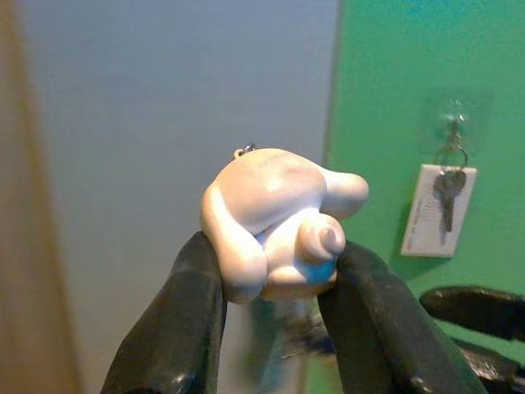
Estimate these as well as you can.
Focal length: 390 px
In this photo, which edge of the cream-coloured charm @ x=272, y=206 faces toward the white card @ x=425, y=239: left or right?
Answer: Right.
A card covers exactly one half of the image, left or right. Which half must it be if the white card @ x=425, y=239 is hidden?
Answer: Right.
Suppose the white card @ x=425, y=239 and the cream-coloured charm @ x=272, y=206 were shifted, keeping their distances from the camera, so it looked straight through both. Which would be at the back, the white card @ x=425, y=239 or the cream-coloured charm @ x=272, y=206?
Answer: The white card.
